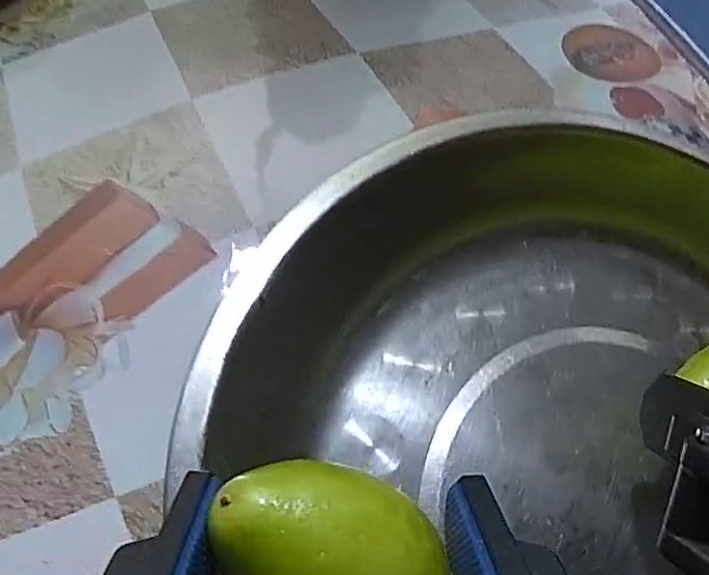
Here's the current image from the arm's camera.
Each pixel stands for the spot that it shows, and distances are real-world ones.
If I drew a straight line from pixel <285, 49> to pixel <468, 390>, how long would it be? Answer in a sentence.
My estimate is 149 millimeters.
What is the depth value of pixel <468, 390>? Tell me briefly.
179 millimeters.
how far away is pixel <499, 284> from pixel <578, 193>
Tell me briefly.
Around 42 millimeters.
closer to camera: pixel <134, 366> or pixel <650, 67>? Answer in a sentence.
Pretty sure it's pixel <134, 366>.
